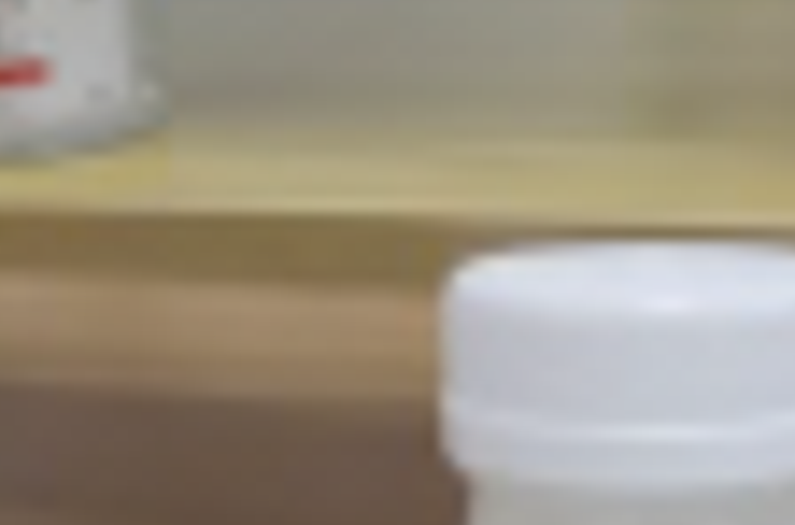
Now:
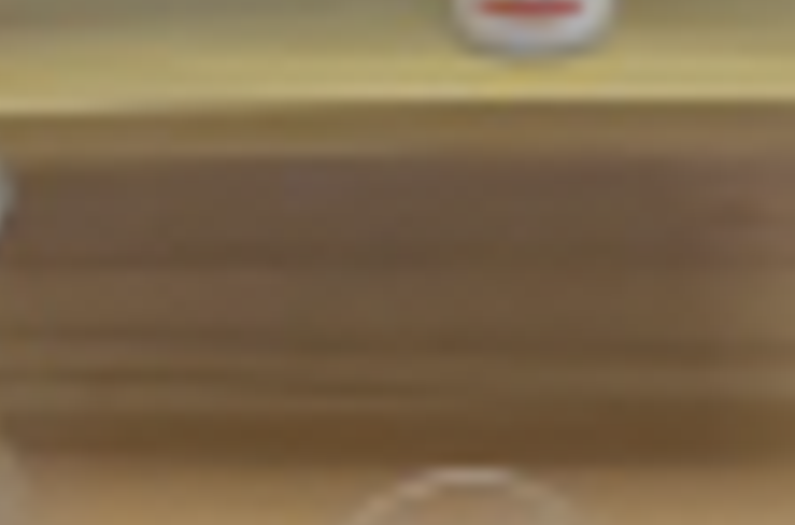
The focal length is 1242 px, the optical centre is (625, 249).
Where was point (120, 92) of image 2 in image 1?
out of view
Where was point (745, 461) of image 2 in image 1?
out of view
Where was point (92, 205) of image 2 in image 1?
out of view
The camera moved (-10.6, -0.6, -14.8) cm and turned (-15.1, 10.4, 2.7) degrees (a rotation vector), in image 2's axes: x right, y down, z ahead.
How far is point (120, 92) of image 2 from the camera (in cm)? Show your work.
Match in image 1: out of view, so can't triangulate
Depth by eye ~ 28.0 cm
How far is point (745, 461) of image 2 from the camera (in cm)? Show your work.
Match in image 1: out of view, so can't triangulate
Depth by eye ~ 41.4 cm
